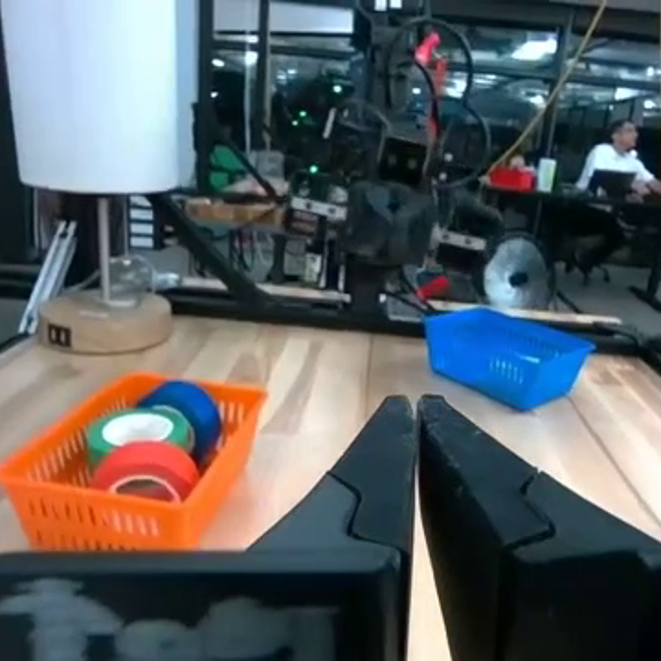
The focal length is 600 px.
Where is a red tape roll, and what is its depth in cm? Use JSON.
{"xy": [149, 469], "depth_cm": 32.8}
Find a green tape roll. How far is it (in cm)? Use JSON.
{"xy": [129, 425], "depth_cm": 38.9}
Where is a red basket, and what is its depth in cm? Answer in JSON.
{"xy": [76, 516], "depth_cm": 31.5}
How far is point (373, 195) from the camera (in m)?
0.50
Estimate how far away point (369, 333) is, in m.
0.76
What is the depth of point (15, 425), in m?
0.47
